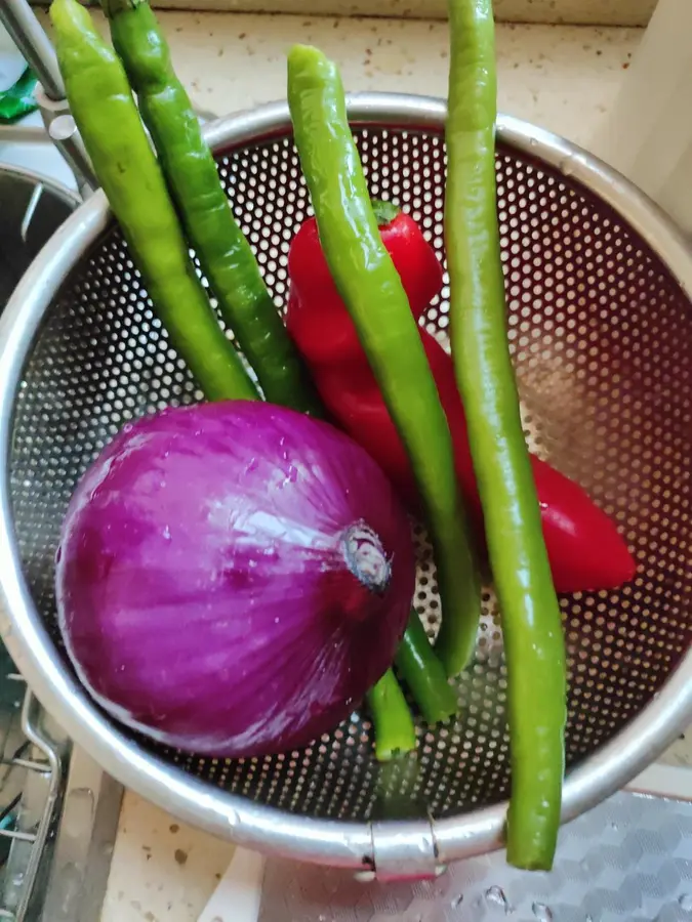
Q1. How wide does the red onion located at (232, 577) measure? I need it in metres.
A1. 0.086 metres

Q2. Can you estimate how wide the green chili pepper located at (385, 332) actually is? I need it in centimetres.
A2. 1.4 centimetres

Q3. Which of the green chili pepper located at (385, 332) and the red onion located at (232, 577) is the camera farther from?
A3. The green chili pepper

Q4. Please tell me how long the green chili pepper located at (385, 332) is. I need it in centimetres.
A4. 17.0 centimetres

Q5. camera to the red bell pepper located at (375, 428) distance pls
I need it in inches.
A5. 14.1 inches

